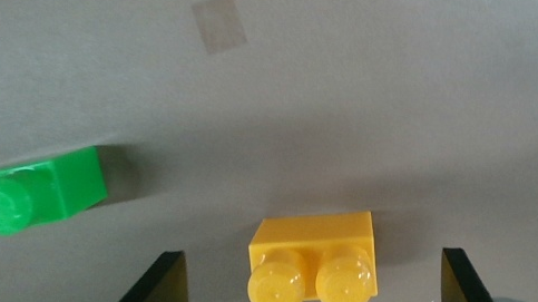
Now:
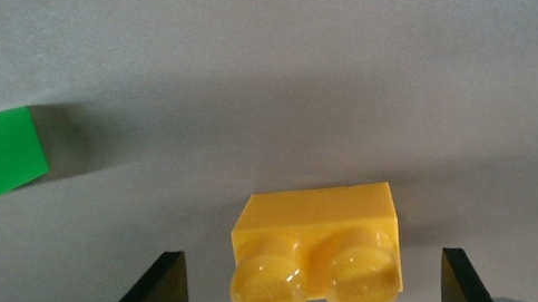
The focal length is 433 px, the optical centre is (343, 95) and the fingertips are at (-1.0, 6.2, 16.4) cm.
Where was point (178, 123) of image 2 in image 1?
[209, 161]
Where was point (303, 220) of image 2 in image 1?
[302, 238]
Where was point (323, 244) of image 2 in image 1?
[317, 256]
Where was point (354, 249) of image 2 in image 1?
[340, 260]
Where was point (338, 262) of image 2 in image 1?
[327, 269]
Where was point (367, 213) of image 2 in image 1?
[351, 234]
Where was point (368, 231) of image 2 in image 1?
[351, 247]
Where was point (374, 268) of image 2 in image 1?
[355, 274]
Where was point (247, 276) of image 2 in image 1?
[260, 279]
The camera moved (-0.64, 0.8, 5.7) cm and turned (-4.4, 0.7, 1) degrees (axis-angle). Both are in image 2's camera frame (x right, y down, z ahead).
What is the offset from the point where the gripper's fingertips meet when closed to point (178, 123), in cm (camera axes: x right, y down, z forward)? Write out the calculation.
In image 1: (209, 161)
Lens distortion: small
Corrected for the turn = (209, 161) rotated by (4.4, -0.7, -1) degrees = (205, 130)
Shift in x = 205 − 178 = 27 px
Pixels from centre = 205 − 343 = -138 px
Depth = (focal length × move right − pixels from centre × move ahead) ÷ shift = (433 × (-0.64) − (-138) × 5.7) ÷ 27 = (-277.12 − (-786.6)) ÷ 27 = 509.48 ÷ 27 = 18.9 cm
Right of the camera = (x − centre x) × depth ÷ focal length = (178 − 343) × 18.9 ÷ 433 = -7.2 cm
Down from the camera = (y − centre y) × depth ÷ focal length = (123 − 95) × 18.9 ÷ 433 = 1.2 cm
Offset = (right, down, depth) − fingertips = (-7.2, 1.2, 18.9) − (-1.0, 6.2, 16.4) = (-6.2, -5.0, 2.5) cm
Between the fingers? no
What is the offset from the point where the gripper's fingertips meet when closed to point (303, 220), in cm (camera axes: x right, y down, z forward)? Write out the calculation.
In image 1: (302, 238)
Lens distortion: small
Corrected for the turn = (302, 238) rotated by (4.4, -0.7, -1) degrees = (300, 203)
Shift in y = 203 − 220 = -17 px
Pixels from centre = 203 − 95 = 108 px
Depth = (focal length × move down − pixels from centre × move ahead) ÷ shift = (433 × 0.8 − 108 × 5.7) ÷ (-17) = (346.4 − 615.6) ÷ (-17) = -269.2 ÷ (-17) = 15.8 cm
Right of the camera = (x − centre x) × depth ÷ focal length = (303 − 343) × 15.8 ÷ 433 = -1.5 cm
Down from the camera = (y − centre y) × depth ÷ focal length = (220 − 95) × 15.8 ÷ 433 = 4.6 cm
Offset = (right, down, depth) − fingertips = (-1.5, 4.6, 15.8) − (-1.0, 6.2, 16.4) = (-0.5, -1.6, -0.6) cm
Between the fingers? maybe
